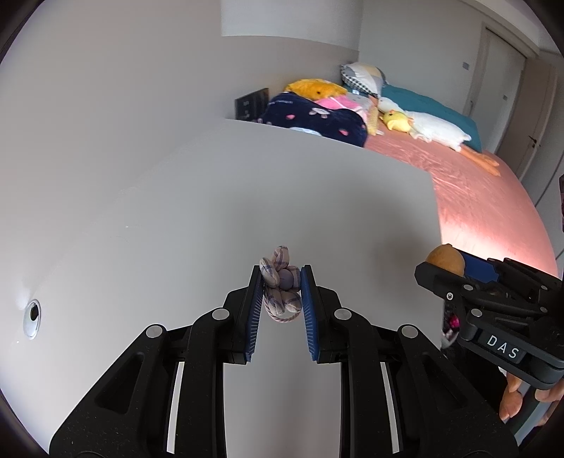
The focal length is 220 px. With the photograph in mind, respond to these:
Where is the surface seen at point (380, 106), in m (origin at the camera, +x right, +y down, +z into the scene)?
(0.719, -0.880, 1.319)

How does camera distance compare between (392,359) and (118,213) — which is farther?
(118,213)

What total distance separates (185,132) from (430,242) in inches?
18.98

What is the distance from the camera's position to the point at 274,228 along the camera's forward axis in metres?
0.253

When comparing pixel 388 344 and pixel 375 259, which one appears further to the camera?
pixel 375 259

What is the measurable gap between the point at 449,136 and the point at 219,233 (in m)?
1.660

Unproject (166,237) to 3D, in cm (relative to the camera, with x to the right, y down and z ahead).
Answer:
(-14.2, 1.5, 23.7)

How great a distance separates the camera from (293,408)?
0.128m

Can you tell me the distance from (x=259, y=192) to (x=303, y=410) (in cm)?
26.1

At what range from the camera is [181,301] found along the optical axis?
18.6 centimetres

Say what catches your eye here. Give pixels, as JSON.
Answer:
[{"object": "hair tie", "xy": [280, 290]}]

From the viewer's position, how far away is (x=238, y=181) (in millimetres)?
311

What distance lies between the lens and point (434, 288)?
0.391ft

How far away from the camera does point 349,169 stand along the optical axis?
34.4 centimetres

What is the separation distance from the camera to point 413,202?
0.299 metres

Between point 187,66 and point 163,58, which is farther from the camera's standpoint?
point 187,66

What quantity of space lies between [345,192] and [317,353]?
0.870 feet

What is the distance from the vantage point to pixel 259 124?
0.456 meters
